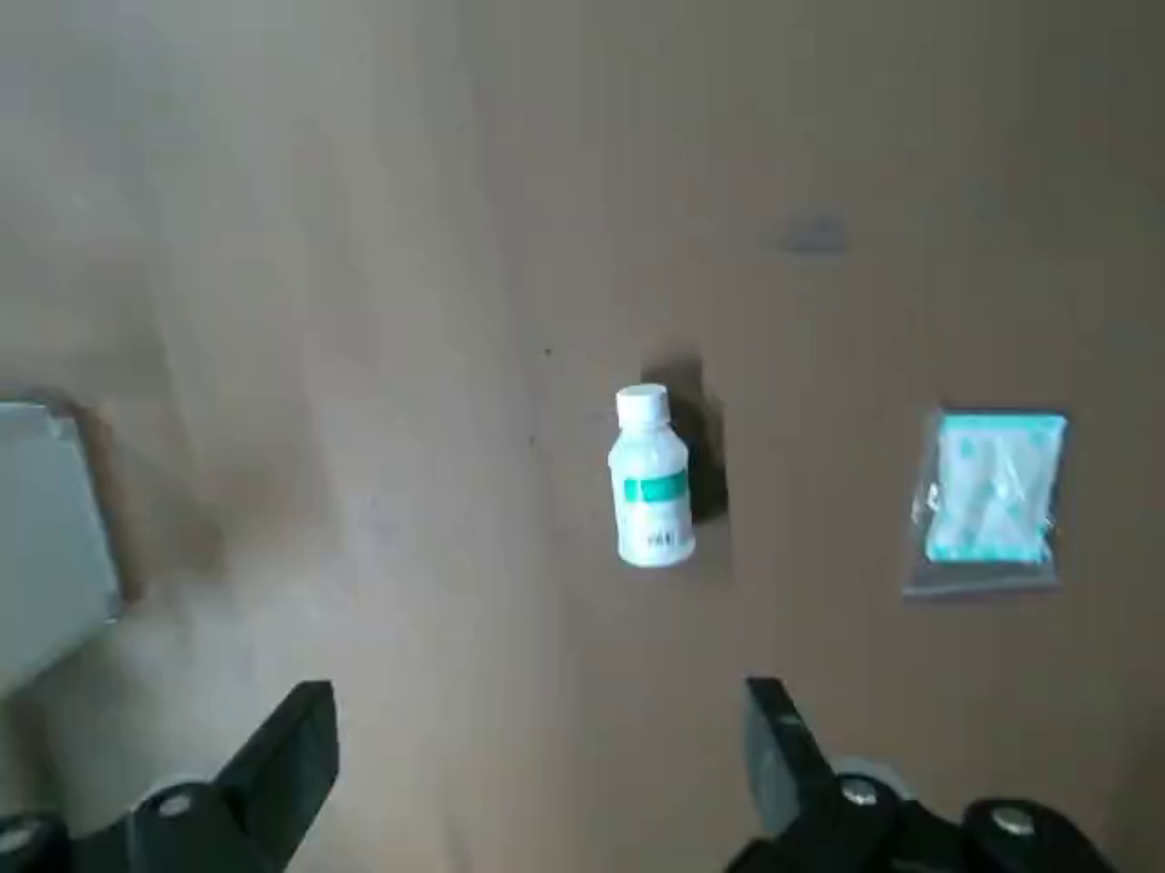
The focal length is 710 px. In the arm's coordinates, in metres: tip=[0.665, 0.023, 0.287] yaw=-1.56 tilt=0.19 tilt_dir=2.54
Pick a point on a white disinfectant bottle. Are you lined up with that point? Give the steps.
White disinfectant bottle: at (648, 455)
Going straight down, the gripper lands at: (619, 417)
Offset right in the picture ≈ 0.017 m
Offset up in the picture ≈ -0.019 m
Picture right, in the arm's axes = (cos(yaw), sin(yaw)) = (cos(-1.56), sin(-1.56)) = (0.011, -1.000)
Picture up, in the arm's axes = (-sin(yaw), cos(yaw)) = (1.000, 0.011)
Move = offset right × picture right + offset up × picture up = 0.017 × (0.011, -1.000) + (-0.019) × (1.000, 0.011) = (-0.019, -0.017) m
New position = tip + move = (0.665, 0.023) + (-0.019, -0.017) = (0.646, 0.006) m
Distance to move = √((-0.019)² + (-0.017)²) = 0.025 m
Lined up (within 0.02 m)? 0.025 ≥ 0.02, so no
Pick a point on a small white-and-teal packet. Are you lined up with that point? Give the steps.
Small white-and-teal packet: at (996, 471)
Going straight down, the gripper lands at: (619, 417)
Offset right in the picture ≈ 0.218 m
Offset up in the picture ≈ -0.034 m
Picture right, in the arm's axes = (cos(yaw), sin(yaw)) = (cos(-1.56), sin(-1.56)) = (0.011, -1.000)
Picture up, in the arm's axes = (-sin(yaw), cos(yaw)) = (1.000, 0.011)
Move = offset right × picture right + offset up × picture up = 0.218 × (0.011, -1.000) + (-0.034) × (1.000, 0.011) = (-0.032, -0.218) m
New position = tip + move = (0.665, 0.023) + (-0.032, -0.218) = (0.633, -0.195) m
Distance to move = √((-0.032)² + (-0.218)²) = 0.220 m
Lined up (within 0.02 m)? 0.220 ≥ 0.02, so no
